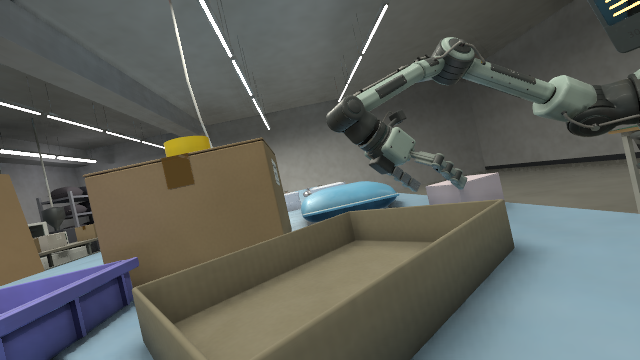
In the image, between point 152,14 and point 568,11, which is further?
point 568,11

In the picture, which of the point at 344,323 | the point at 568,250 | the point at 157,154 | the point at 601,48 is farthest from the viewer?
the point at 157,154

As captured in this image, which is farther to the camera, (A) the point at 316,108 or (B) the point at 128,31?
(A) the point at 316,108

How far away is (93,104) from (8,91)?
118.2 cm

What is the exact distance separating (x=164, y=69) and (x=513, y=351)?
18.393ft

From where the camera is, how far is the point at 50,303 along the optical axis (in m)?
0.320

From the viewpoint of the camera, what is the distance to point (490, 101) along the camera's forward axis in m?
8.397

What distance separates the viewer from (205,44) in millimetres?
4250

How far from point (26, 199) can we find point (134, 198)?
8.880 metres

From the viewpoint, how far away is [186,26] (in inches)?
146.93

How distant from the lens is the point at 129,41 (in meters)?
3.777

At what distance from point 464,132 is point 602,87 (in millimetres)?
9572

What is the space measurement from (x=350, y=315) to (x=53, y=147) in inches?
385.72

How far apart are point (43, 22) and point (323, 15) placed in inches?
129.88

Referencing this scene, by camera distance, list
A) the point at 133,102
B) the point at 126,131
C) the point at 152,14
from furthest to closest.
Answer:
the point at 126,131 → the point at 133,102 → the point at 152,14

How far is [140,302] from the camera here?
26.6 cm

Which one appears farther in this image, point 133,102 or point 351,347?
point 133,102

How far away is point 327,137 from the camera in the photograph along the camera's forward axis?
29.164 ft

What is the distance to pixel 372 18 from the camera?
4.580m

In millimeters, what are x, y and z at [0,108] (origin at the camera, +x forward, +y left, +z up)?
(4784, 5329, 1193)

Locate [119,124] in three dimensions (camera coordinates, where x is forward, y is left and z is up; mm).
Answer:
(6834, 4778, 1322)

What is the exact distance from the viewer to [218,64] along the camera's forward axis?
195.22 inches

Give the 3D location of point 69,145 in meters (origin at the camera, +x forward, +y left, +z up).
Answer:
(7.575, 6.616, 0.911)
